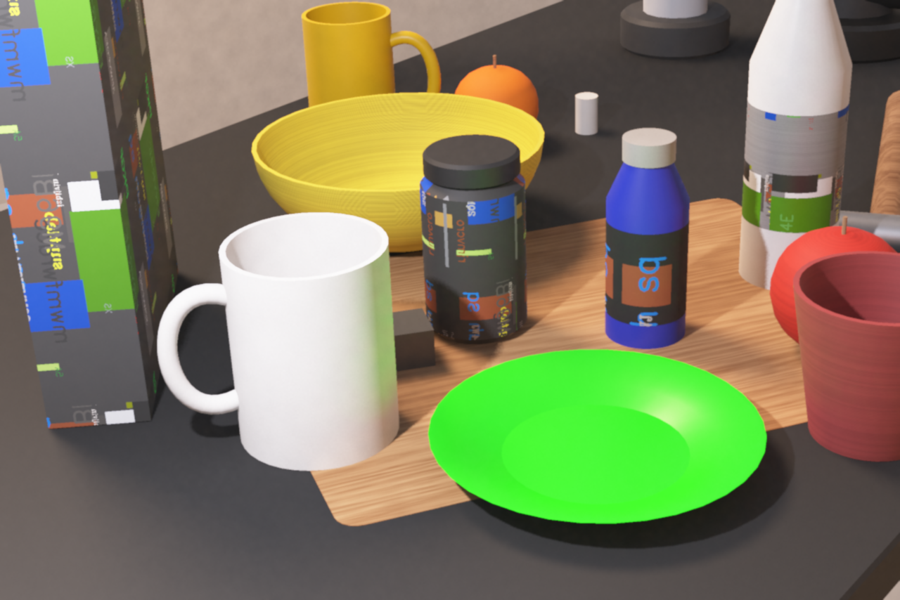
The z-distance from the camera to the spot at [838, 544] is 670mm.
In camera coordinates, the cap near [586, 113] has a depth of 1178mm.
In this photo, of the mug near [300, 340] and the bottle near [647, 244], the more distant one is the bottle.
